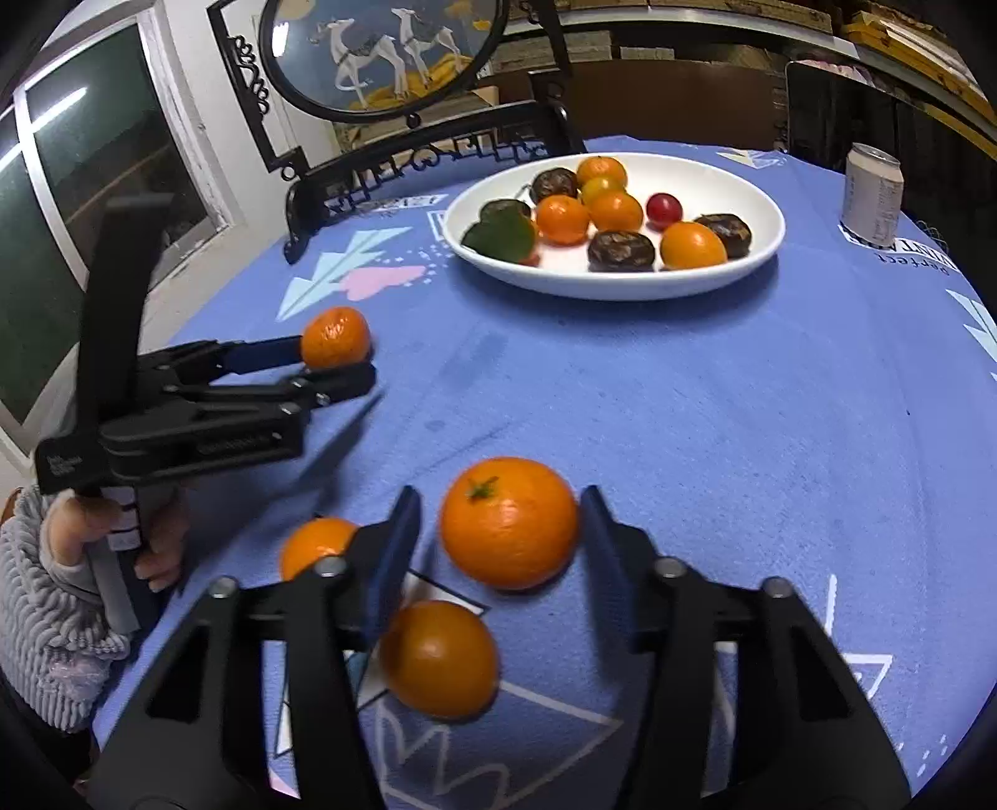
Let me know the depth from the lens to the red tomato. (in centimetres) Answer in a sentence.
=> From the viewpoint of this photo, the red tomato is 22.9 cm away.
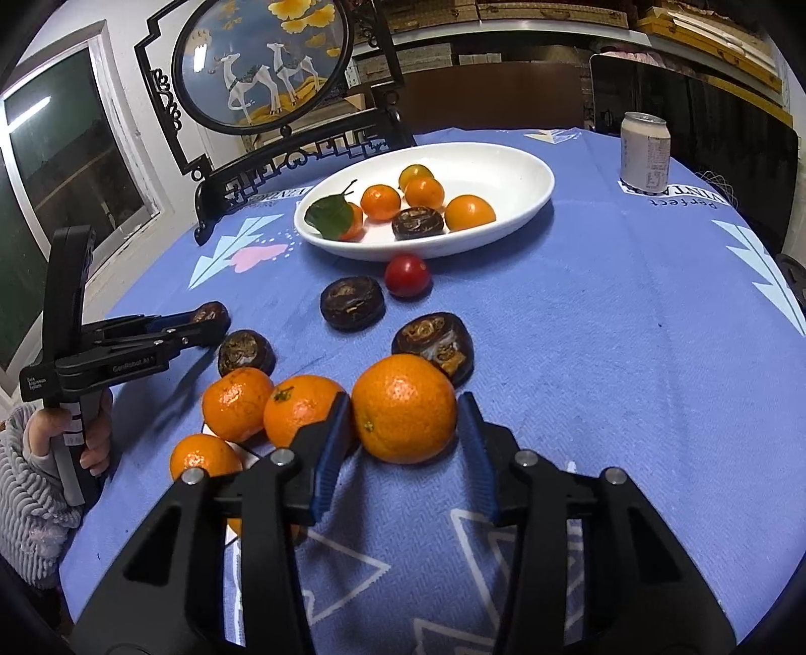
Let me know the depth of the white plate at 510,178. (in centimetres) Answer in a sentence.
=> From the viewpoint of this photo, the white plate at 510,178 is 29.4 cm away.
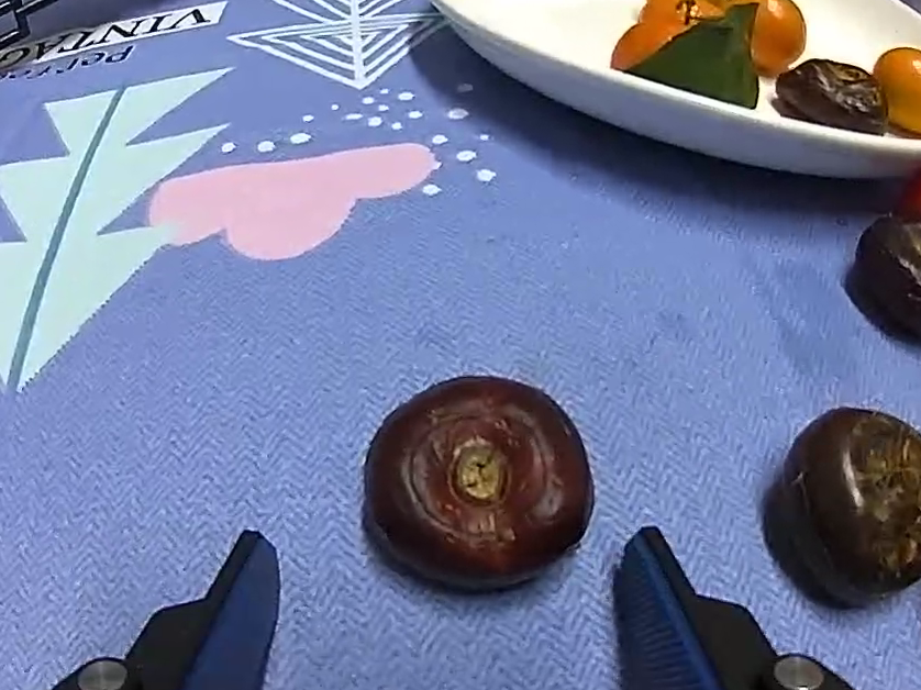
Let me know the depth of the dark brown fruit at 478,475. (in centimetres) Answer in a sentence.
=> From the viewpoint of this photo, the dark brown fruit at 478,475 is 11.5 cm away.
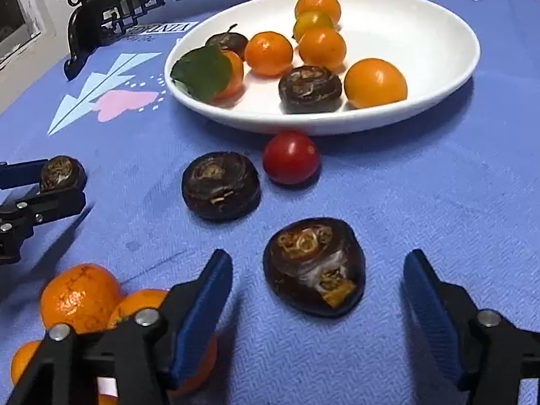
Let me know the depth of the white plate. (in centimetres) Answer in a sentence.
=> From the viewpoint of this photo, the white plate is 28.1 cm away.
